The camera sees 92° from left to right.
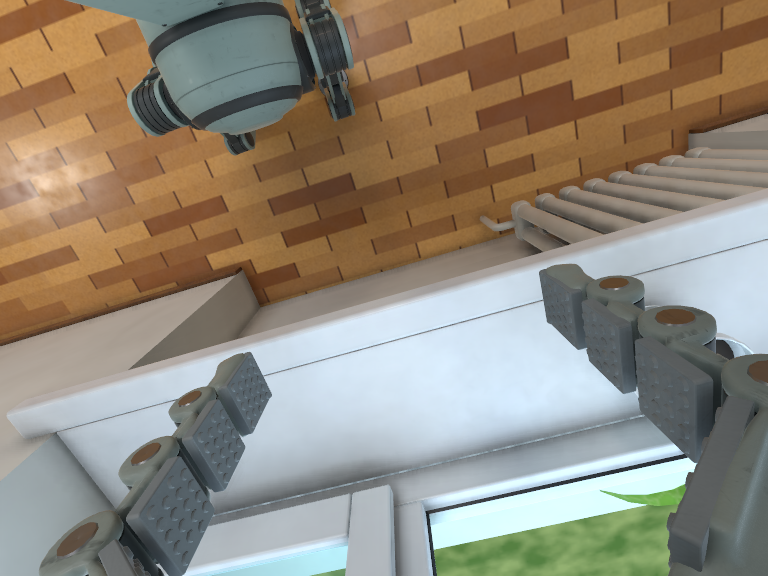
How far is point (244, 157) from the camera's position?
123.3 centimetres

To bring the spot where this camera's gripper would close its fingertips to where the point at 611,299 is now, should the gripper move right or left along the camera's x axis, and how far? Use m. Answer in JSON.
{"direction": "right", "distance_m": 0.060}

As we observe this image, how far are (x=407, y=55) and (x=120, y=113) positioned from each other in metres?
0.930

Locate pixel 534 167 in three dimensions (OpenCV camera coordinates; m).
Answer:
(0.508, -0.406, 1.247)

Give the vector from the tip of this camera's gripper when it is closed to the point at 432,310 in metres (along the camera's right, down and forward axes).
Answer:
(0.062, 0.012, 0.365)

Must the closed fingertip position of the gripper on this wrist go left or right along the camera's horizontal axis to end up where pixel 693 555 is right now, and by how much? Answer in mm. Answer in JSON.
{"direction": "right", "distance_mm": 36}

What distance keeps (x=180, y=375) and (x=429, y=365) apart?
1.213 feet

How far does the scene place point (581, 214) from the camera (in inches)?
34.65

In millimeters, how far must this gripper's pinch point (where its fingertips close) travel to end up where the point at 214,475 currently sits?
77

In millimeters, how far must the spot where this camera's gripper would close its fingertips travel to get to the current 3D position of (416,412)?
462

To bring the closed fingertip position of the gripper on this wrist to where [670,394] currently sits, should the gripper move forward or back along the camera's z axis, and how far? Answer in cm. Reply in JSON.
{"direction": "back", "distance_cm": 6.9}

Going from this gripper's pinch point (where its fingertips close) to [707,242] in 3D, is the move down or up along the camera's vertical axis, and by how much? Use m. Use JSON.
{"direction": "up", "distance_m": 0.078}

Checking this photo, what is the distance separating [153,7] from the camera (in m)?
0.530

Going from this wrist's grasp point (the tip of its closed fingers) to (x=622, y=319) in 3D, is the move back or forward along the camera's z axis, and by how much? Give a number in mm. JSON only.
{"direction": "back", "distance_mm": 52}

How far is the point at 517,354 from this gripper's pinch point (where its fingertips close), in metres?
0.440

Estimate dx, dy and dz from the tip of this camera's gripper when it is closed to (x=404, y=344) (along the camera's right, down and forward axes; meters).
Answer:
(0.024, 0.062, 0.383)

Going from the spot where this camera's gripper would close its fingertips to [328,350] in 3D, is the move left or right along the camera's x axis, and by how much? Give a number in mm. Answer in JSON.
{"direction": "left", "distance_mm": 85}

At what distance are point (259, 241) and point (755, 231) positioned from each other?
1267 millimetres

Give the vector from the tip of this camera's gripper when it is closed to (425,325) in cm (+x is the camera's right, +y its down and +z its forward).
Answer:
(5.3, 3.4, 37.3)

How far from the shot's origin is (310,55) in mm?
695
